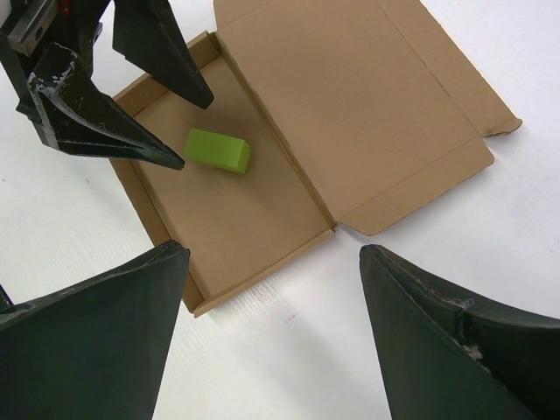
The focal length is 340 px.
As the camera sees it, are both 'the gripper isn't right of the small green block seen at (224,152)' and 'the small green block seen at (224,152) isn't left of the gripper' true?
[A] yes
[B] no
B
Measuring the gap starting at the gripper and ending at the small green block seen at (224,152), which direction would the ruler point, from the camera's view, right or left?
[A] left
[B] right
A
